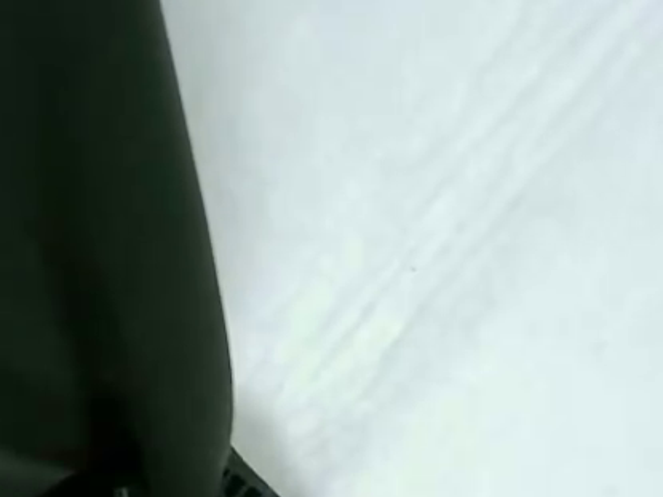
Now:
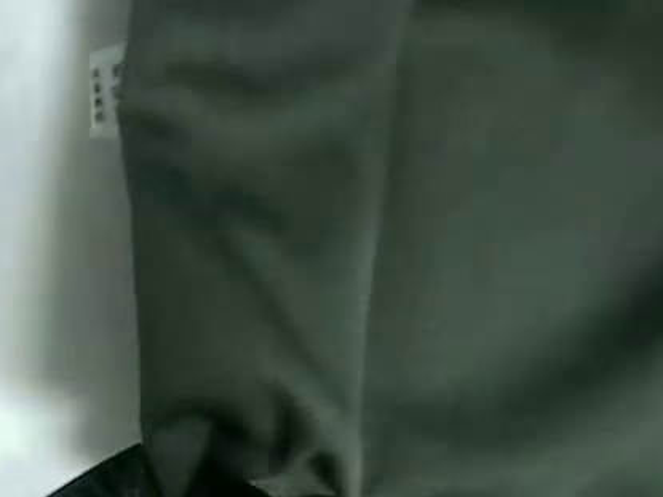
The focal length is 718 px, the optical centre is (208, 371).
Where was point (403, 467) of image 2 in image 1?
out of view
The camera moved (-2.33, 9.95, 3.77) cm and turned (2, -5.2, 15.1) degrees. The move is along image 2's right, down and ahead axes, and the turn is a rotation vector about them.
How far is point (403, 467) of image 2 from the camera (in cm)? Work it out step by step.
Same point in image 1: out of view, so can't triangulate
Depth ~ 13.8 cm
